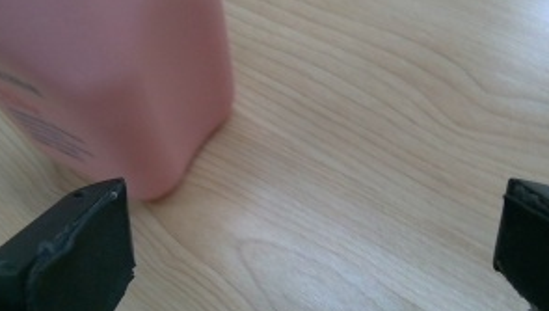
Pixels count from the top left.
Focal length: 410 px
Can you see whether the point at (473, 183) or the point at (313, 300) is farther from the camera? The point at (473, 183).
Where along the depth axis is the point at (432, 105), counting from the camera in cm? Approximately 17.6 cm.
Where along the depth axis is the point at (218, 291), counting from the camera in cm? Approximately 13.5 cm.
